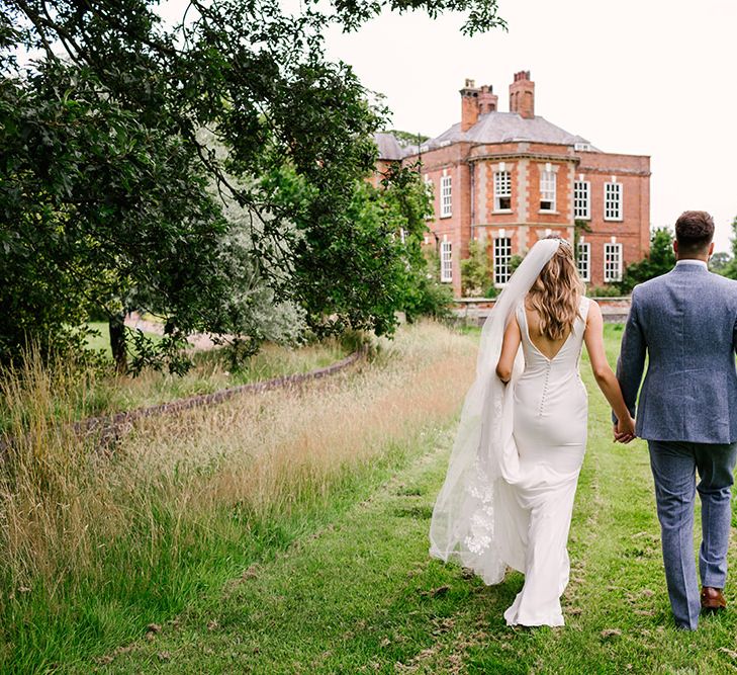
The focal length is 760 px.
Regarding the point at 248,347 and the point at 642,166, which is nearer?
the point at 248,347

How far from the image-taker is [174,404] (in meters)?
9.85

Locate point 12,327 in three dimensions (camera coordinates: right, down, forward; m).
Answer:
(-4.86, -0.14, 10.43)

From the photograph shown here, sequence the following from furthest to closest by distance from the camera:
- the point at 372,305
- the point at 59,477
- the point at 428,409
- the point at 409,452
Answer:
the point at 428,409
the point at 409,452
the point at 372,305
the point at 59,477

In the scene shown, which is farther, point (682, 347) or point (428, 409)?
point (428, 409)

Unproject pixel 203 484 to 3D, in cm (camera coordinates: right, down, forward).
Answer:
(-139, 123, 642)

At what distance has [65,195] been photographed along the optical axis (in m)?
4.56

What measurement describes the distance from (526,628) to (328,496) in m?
2.98

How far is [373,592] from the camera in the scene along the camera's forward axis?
199 inches

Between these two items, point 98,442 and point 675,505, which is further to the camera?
point 98,442

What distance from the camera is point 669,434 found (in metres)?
4.29

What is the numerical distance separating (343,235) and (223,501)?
102 inches

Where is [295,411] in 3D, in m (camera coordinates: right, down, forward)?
(-0.86, 0.88, 9.06)

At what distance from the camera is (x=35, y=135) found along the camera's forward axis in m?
3.82

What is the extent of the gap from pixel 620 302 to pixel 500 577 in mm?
34231

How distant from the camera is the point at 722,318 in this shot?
426cm

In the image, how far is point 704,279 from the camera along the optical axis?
14.2 ft

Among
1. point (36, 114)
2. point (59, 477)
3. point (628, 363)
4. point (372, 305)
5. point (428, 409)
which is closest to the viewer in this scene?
point (36, 114)

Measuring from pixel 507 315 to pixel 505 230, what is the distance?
3795cm

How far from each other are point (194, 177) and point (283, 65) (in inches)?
65.5

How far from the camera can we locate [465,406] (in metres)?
5.15

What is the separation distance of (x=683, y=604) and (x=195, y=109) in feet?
18.3

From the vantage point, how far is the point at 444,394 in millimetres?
12039
